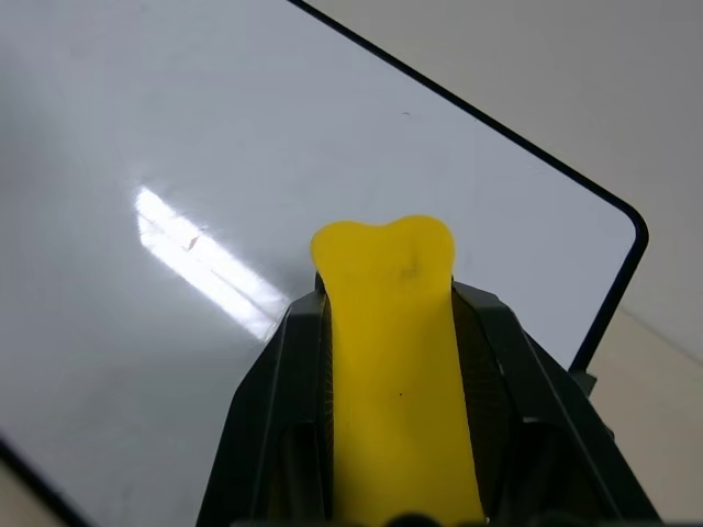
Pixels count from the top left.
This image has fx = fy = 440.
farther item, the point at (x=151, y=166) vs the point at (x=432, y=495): The point at (x=151, y=166)
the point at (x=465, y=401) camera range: 8 centimeters
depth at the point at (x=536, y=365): 7 centimeters
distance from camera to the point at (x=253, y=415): 6 centimeters
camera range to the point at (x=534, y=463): 6 centimeters
